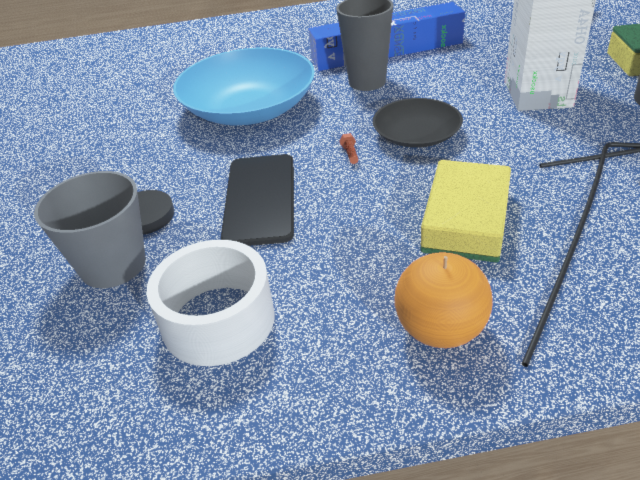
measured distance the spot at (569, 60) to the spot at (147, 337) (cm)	53.0
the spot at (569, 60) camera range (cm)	67.9
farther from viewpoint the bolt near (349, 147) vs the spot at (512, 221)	bolt near (349, 147)
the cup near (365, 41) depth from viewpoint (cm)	73.9
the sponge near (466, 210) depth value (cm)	54.1
